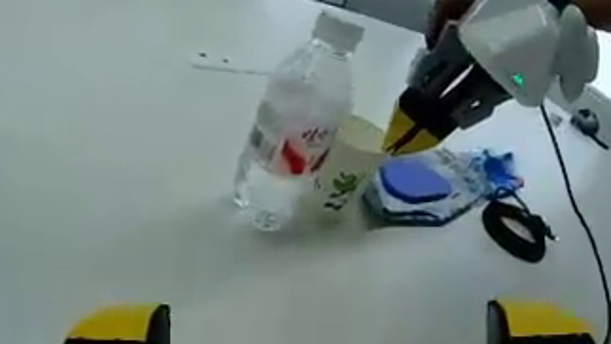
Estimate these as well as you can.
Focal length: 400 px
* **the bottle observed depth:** 264 mm
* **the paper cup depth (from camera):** 323 mm
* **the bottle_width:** 56 mm
